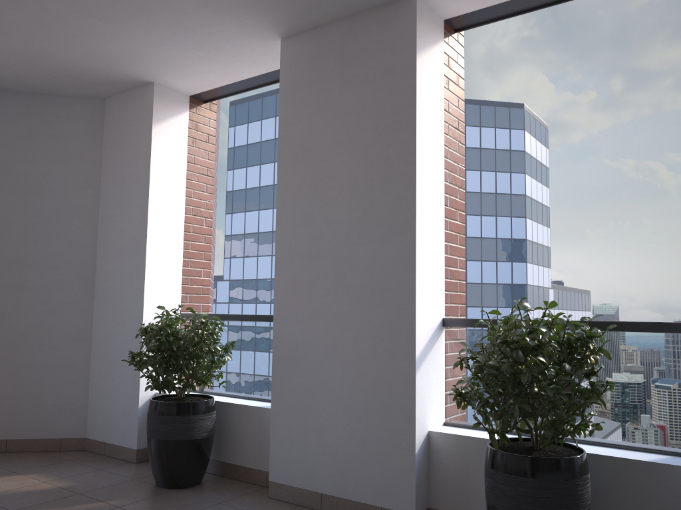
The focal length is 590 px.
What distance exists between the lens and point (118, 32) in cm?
380

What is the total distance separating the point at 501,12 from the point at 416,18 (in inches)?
22.5

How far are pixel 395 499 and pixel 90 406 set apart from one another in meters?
2.81

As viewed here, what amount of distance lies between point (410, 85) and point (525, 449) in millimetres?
1962

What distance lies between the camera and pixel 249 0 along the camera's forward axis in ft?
11.1

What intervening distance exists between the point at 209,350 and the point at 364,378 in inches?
50.0

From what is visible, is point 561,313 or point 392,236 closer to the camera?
point 561,313

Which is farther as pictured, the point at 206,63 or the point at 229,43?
the point at 206,63

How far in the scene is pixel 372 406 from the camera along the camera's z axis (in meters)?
3.21

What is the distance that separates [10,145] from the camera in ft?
15.8

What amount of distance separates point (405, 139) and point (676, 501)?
83.6 inches

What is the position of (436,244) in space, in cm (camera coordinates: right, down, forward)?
(55, -6, 335)

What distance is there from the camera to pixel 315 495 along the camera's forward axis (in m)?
3.38

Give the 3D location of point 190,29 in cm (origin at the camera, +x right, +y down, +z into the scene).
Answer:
(-95, -143, 374)

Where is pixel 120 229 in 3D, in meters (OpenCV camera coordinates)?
(-1.76, -0.20, 4.70)

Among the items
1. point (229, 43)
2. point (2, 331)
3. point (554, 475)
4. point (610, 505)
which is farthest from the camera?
point (2, 331)

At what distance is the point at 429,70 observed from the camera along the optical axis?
3.38 m

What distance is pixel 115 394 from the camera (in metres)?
4.54

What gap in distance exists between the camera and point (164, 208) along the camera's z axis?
463 cm

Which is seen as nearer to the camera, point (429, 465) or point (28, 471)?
point (429, 465)

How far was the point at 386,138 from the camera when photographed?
10.9ft

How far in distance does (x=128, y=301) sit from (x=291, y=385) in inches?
67.9

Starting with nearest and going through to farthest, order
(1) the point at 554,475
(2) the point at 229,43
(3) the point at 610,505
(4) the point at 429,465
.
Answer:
(1) the point at 554,475
(3) the point at 610,505
(4) the point at 429,465
(2) the point at 229,43
